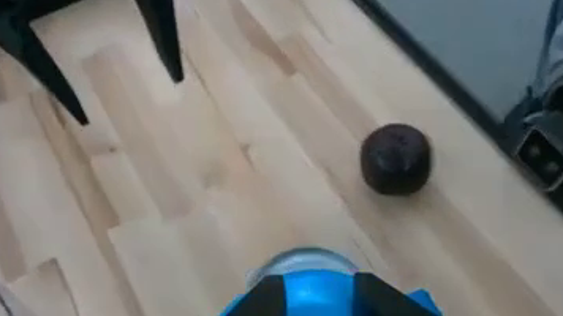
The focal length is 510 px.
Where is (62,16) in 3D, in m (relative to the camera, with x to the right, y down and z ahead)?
(-0.234, -0.150, 0.557)

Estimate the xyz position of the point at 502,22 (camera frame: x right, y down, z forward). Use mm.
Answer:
(585, -356, 1399)

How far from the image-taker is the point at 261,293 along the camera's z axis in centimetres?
9.3

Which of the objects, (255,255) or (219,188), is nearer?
(255,255)

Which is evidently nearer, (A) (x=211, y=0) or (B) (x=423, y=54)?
(B) (x=423, y=54)

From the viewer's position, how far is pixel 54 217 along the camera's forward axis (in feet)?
1.382

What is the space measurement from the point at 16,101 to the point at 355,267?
36.0 cm

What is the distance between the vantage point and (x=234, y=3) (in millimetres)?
554

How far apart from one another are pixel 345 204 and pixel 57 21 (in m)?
0.369

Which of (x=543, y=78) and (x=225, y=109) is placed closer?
(x=225, y=109)

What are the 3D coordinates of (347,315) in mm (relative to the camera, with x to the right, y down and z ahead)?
(13, 31, 98)

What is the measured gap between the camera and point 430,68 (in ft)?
1.605

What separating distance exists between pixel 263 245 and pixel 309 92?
6.24 inches

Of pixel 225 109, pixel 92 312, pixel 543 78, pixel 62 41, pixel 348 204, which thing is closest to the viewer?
pixel 92 312

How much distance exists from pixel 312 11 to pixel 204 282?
30.3 cm

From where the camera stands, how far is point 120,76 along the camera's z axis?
0.505m

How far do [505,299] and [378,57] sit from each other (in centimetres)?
25.0

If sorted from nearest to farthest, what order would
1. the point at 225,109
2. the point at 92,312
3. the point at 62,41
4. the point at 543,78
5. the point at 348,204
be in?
the point at 92,312 → the point at 348,204 → the point at 225,109 → the point at 62,41 → the point at 543,78

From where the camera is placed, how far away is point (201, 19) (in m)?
0.543

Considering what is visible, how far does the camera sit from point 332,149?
0.445 metres

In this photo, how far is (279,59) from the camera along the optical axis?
0.506 metres

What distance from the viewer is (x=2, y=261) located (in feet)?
1.316

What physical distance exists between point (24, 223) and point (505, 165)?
40.3cm
